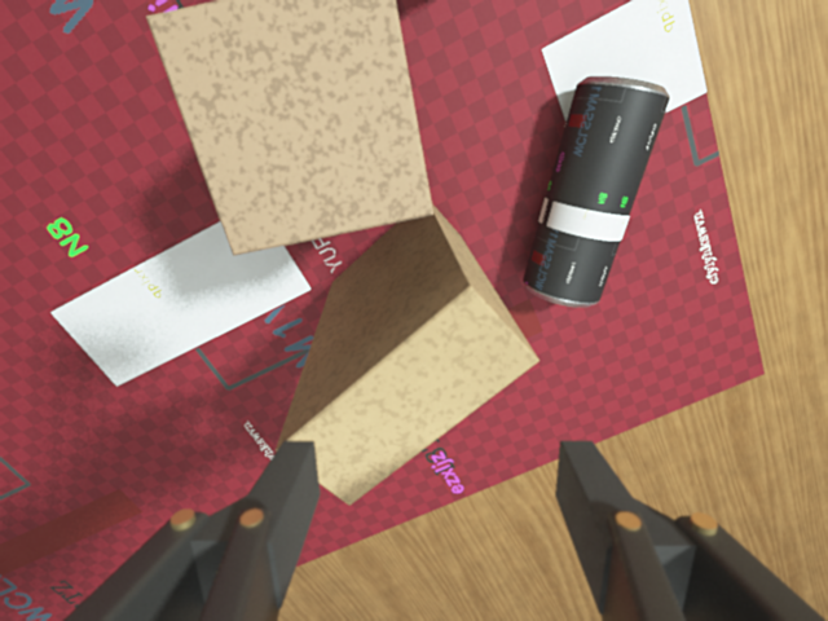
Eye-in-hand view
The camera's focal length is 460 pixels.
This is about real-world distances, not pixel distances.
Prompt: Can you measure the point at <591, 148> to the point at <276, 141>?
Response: 19.6 cm.

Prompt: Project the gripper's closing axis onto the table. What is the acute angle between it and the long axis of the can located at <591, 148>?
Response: 79 deg.

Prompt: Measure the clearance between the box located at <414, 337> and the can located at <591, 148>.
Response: 4.6 cm.

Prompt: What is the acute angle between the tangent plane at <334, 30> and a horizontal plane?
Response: 0 deg.

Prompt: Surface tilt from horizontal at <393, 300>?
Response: 90 deg.

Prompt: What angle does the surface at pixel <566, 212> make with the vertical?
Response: 42 deg.

